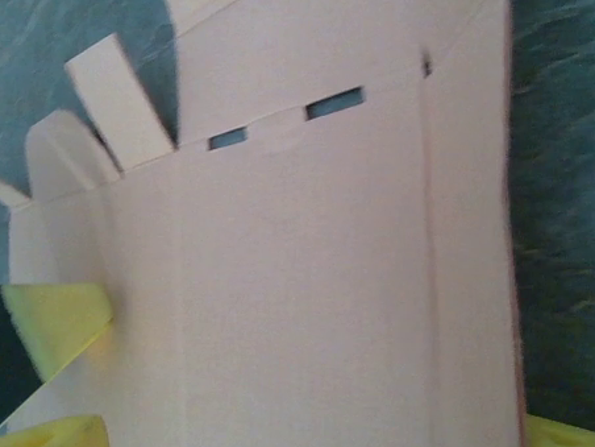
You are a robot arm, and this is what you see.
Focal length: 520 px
> How much farther from the viewer is the spot at (41, 100) than the spot at (294, 118)?
A) 14 centimetres B) 3 centimetres C) 1 centimetre D) 6 centimetres
A)
> How much farther from the viewer is the spot at (12, 289) than the paper box at (316, 328), in centimeters? Round it.
3 centimetres
> How much farther from the viewer is the spot at (80, 33) than the spot at (445, 375)?
A) 14 centimetres B) 8 centimetres C) 5 centimetres
A)
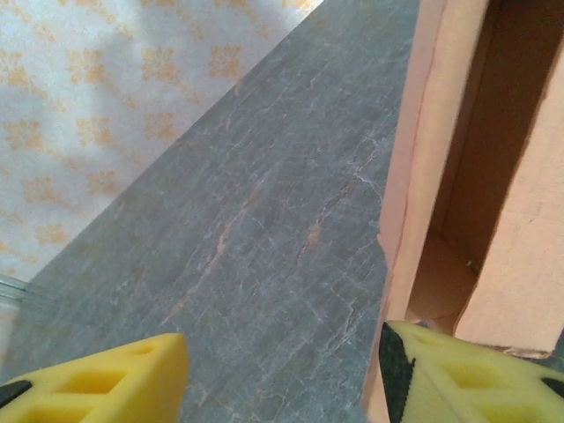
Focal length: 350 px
> How much farther from the viewer is the spot at (300, 16) than the spot at (71, 350)?
A) 1 centimetre B) 2 centimetres C) 4 centimetres D) 7 centimetres
D)
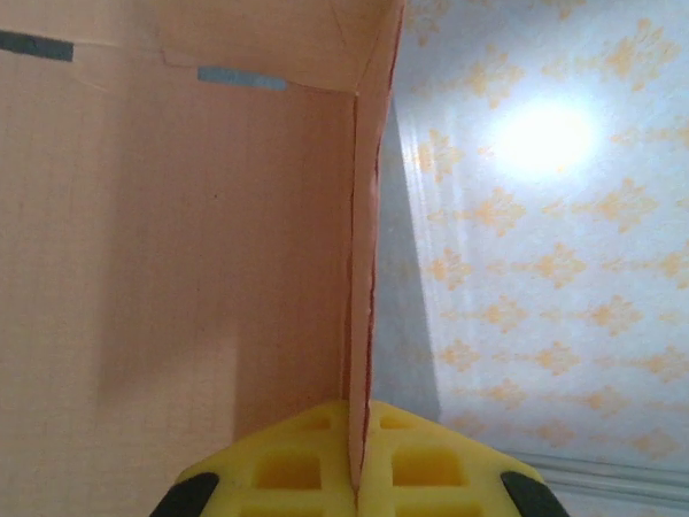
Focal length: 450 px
> How much farther from the viewer is the spot at (574, 169) than the spot at (324, 430)?
A) 36 centimetres B) 7 centimetres C) 21 centimetres D) 12 centimetres
A)
